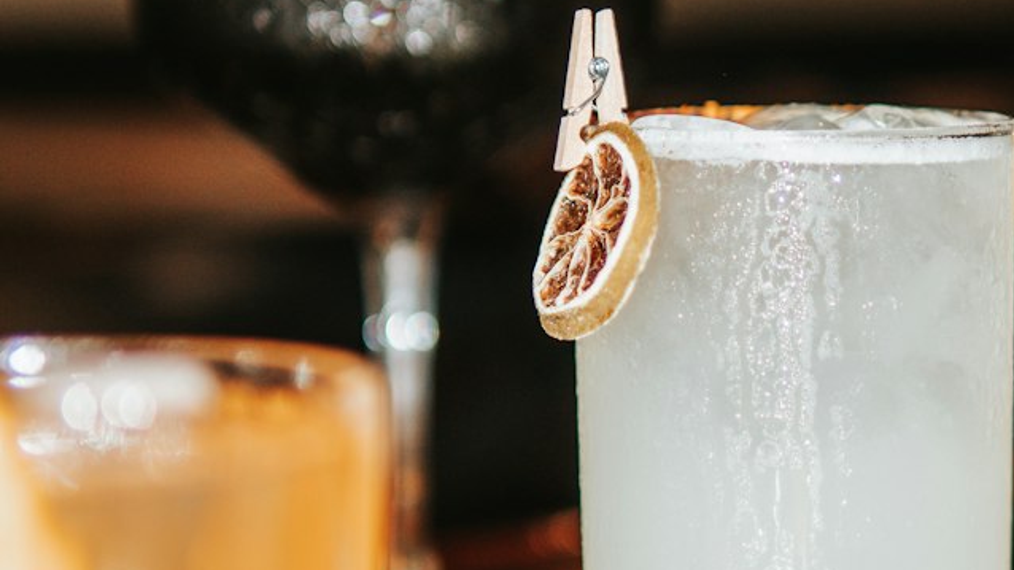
how long the dried citrus wheel garnish at (x=596, y=234) in real life
Answer in a sentence. Answer: I'd put the dried citrus wheel garnish at (x=596, y=234) at 0.035 metres.
Say the depth of the white cloudy drink at (x=806, y=535). Answer in a sentence. Answer: The camera is 0.617 metres from the white cloudy drink at (x=806, y=535).
What's your best estimate of how long the wooden clothespin at (x=590, y=83) is? Tell me briefly. Answer: Best guess, 0.027 metres.
What is the direct line distance between the large stemmed glass at (x=394, y=157) and the white cloudy drink at (x=806, y=535)? Answer in a sentence. Answer: It's about 0.236 metres.
